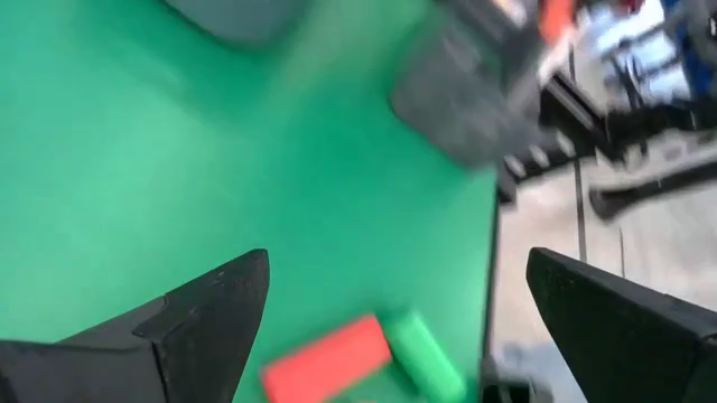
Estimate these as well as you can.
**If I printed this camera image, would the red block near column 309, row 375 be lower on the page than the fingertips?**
Yes.

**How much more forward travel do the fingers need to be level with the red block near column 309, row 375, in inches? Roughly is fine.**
2 in.

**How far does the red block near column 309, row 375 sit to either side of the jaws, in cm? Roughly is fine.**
Left 4 cm.

